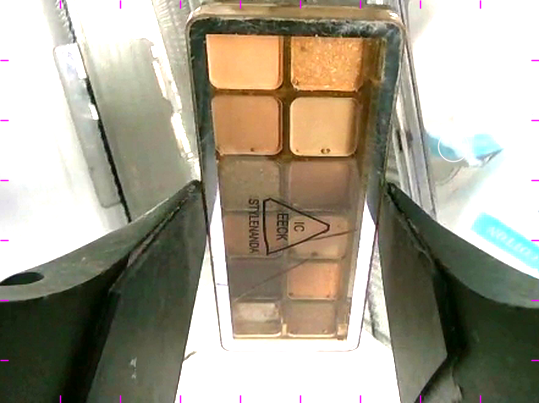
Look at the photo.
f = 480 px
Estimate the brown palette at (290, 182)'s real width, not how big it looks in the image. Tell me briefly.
Approximately 0.050 metres.
